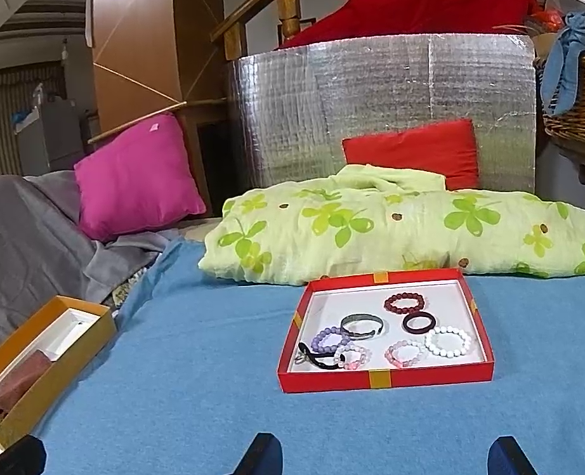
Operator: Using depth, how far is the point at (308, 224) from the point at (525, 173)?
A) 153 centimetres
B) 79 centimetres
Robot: B) 79 centimetres
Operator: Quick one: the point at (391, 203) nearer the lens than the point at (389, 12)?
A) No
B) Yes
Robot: B) Yes
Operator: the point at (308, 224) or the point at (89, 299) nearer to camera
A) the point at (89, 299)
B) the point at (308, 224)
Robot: B) the point at (308, 224)
